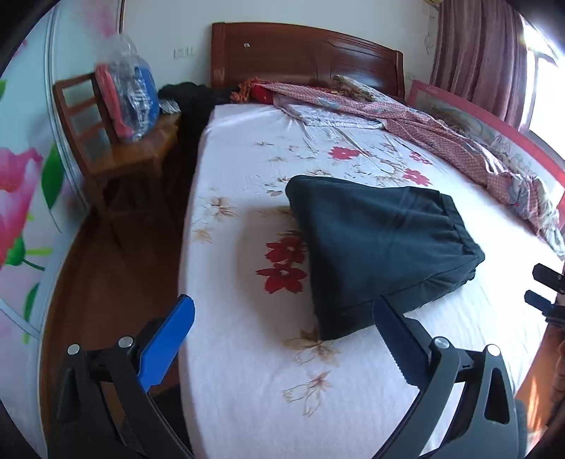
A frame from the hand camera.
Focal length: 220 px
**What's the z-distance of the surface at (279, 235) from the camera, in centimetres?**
About 31.7 centimetres

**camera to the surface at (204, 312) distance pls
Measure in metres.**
About 0.220 metres

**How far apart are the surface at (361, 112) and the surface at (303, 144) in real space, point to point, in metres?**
About 0.635 metres

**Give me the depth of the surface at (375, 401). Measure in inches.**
About 6.1 inches

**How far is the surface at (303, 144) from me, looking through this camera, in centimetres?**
About 61.0 centimetres

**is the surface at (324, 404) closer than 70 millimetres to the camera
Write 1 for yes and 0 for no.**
0

